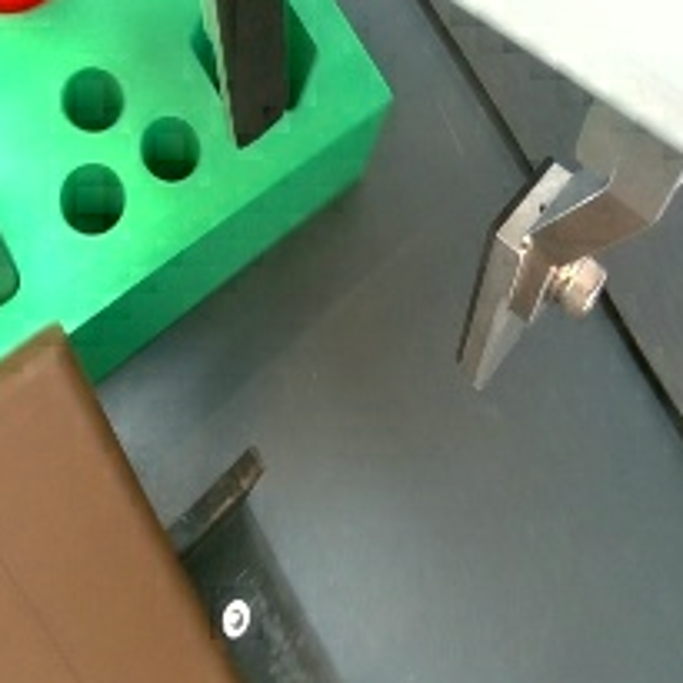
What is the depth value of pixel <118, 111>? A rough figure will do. Close to 21 centimeters.
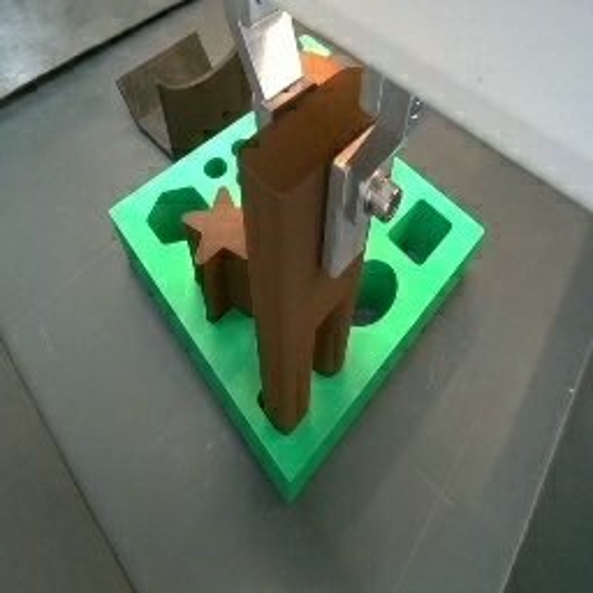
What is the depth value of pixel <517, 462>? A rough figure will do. Close to 27 centimeters.
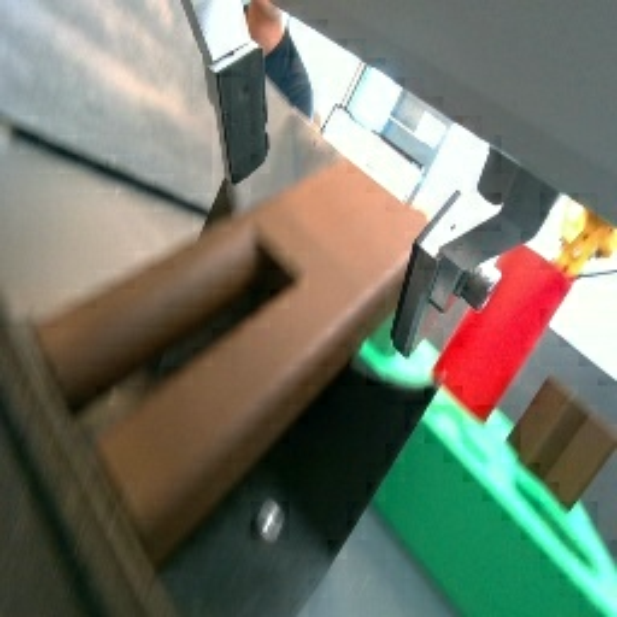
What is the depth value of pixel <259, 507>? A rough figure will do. Close to 14 centimeters.
